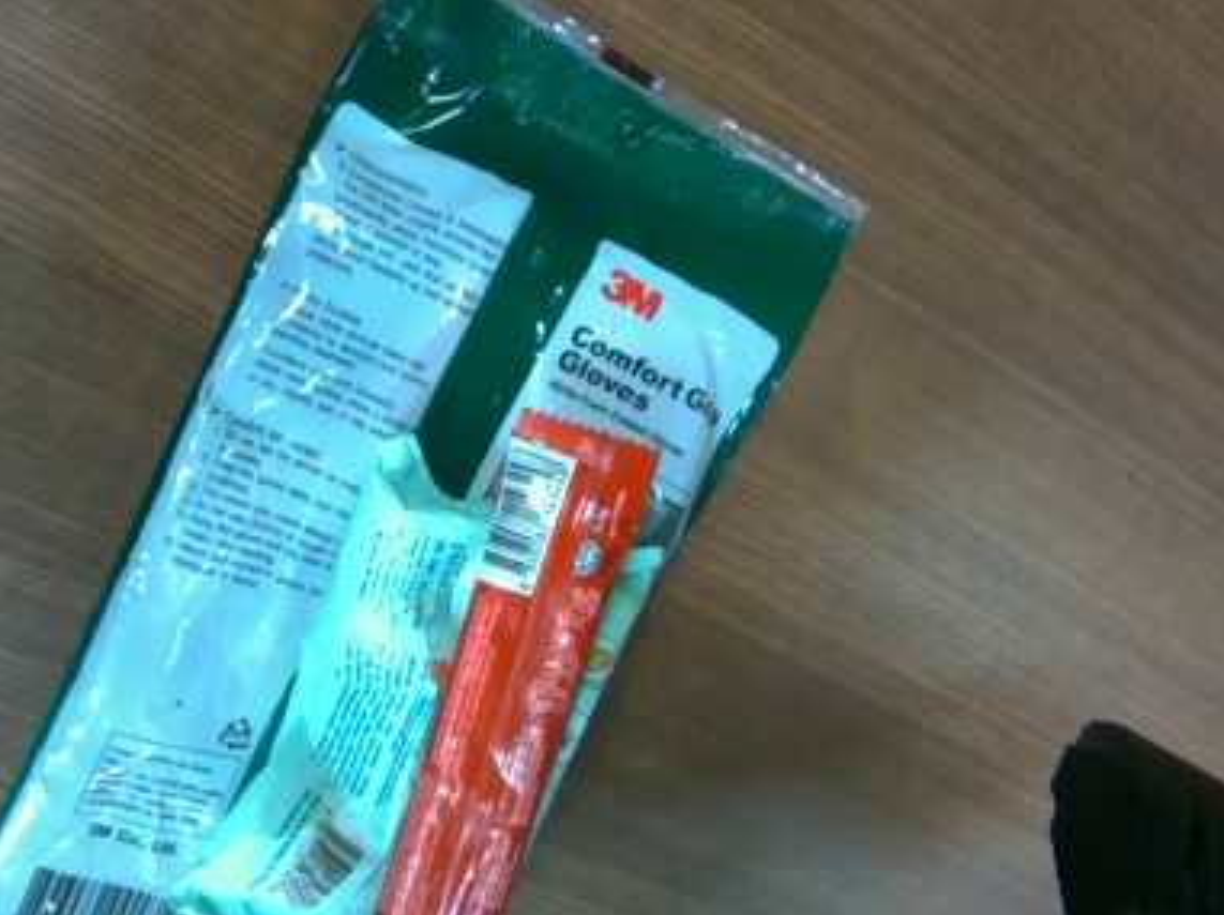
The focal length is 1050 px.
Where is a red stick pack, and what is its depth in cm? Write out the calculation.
Location: (579, 470)
Endpoints: (455, 668), (571, 707)
Size in the image = √((571 - 455)² + (707 - 668)²) = 122 px
Actual size ≈ 2.7 cm
Distance from the camera = focal length × actual size / size in the image = 1050 × 2.7 / 122 = 23.2 cm
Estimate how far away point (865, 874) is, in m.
0.325
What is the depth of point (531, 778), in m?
0.232
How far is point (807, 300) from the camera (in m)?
0.280
